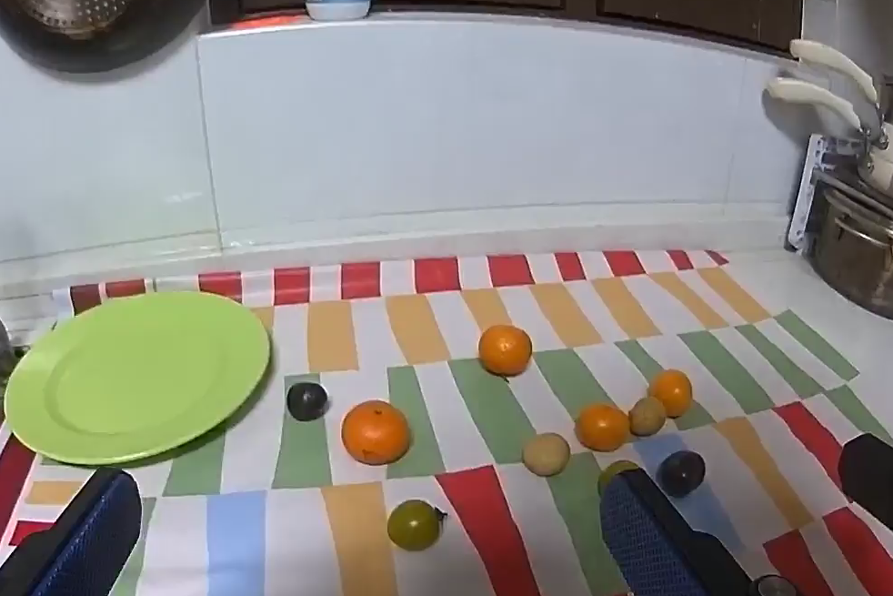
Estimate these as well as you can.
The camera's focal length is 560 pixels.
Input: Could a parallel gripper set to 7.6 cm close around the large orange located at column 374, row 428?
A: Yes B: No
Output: A
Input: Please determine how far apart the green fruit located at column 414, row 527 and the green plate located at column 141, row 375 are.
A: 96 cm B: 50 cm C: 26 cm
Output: C
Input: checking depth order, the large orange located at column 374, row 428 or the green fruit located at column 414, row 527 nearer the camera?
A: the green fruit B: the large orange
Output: A
